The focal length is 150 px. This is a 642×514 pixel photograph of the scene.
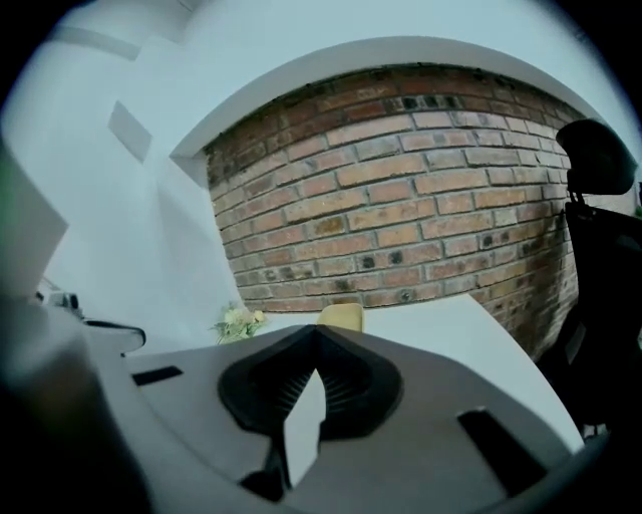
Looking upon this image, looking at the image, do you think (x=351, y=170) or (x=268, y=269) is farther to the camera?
(x=268, y=269)

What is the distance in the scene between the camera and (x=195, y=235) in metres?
0.441

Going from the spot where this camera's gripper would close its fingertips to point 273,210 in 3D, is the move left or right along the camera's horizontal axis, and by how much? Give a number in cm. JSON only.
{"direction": "left", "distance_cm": 13.9}

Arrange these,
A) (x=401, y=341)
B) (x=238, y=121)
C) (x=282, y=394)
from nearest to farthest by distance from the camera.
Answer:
(x=282, y=394), (x=401, y=341), (x=238, y=121)

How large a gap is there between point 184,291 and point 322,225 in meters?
0.486

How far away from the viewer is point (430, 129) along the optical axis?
278 mm

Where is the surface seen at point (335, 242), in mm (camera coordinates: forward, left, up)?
(420, -41, 33)

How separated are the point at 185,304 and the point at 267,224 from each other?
37.8cm

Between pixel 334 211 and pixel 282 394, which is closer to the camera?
pixel 282 394

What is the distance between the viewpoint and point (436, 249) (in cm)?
35.1

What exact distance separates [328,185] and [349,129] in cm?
16.8

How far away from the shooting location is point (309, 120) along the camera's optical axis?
1.153 feet

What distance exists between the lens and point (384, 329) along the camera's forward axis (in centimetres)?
33.9

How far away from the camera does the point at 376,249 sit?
396mm

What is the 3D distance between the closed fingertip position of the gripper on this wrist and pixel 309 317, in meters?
0.401

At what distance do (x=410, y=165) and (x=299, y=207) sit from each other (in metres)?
0.321

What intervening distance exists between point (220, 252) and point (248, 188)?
27.0 centimetres

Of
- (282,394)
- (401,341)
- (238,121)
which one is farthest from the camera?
(238,121)

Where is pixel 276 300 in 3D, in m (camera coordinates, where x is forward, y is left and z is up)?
(0.523, 0.160, -0.167)

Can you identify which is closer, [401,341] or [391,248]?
[401,341]

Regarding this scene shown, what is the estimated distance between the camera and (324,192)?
394 millimetres

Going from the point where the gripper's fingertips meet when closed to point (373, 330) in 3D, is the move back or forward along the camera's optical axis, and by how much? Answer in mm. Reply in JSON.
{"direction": "forward", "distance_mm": 240}

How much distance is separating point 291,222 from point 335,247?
0.150 m

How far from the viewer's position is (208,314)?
17.36 inches

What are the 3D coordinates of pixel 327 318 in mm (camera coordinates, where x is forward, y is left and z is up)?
(408, -19, -181)

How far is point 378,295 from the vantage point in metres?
0.422

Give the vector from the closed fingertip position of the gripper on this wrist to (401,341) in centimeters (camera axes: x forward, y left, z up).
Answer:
(18.0, -18.7, -14.1)
